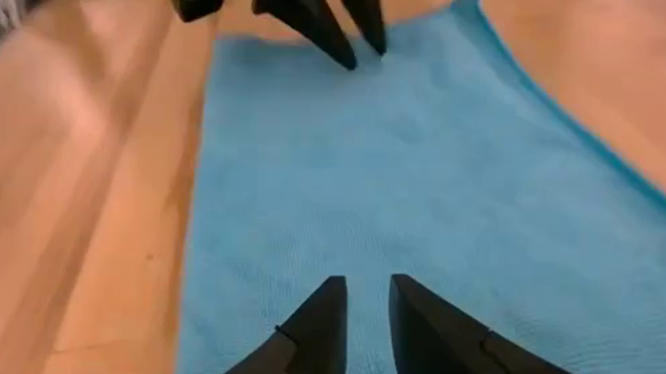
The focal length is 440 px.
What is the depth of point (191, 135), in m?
0.267
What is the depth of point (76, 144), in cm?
27.5
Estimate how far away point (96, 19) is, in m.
0.445
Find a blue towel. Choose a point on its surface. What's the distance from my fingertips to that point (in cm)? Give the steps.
Where the fingertips would meet: at (366, 291), depth ≈ 10.9 cm
Blue towel: at (409, 167), depth ≈ 22.0 cm
Ahead = object depth - fingertip depth = 22.0 - 10.9 = 11.1 cm
Right of the fingertips ≈ 3.3 cm
Down from the fingertips ≈ -4.4 cm
Distance = √(ahead² + right² + down²) = √(11.1² + 3.3² + (-4.4)²) = 12.4 cm
